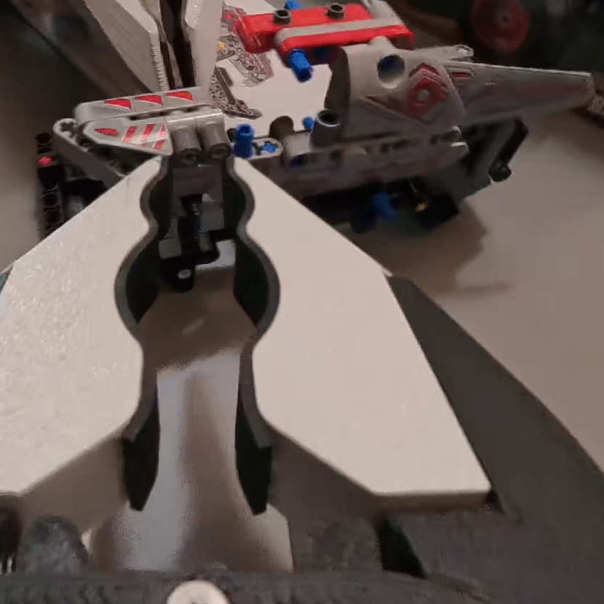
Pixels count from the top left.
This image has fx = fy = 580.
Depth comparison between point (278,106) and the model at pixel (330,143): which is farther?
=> Point (278,106).
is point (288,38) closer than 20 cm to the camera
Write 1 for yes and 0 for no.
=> 1
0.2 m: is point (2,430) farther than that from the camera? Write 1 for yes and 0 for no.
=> 0
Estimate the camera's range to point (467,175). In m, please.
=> 0.225 m.
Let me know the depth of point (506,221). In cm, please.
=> 26.5 cm.
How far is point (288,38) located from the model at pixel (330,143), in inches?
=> 1.3 in.
